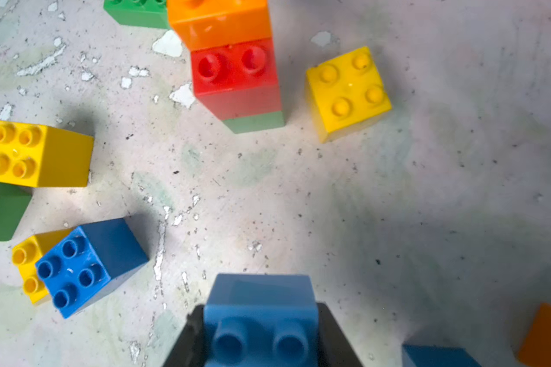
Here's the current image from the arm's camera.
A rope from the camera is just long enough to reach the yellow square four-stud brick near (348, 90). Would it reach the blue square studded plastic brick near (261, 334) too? yes
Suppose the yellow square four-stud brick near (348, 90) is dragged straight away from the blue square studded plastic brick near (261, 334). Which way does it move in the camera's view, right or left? right
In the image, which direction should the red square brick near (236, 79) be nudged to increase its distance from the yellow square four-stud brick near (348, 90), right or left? left
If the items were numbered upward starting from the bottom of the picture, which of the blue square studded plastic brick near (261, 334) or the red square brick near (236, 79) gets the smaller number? the blue square studded plastic brick
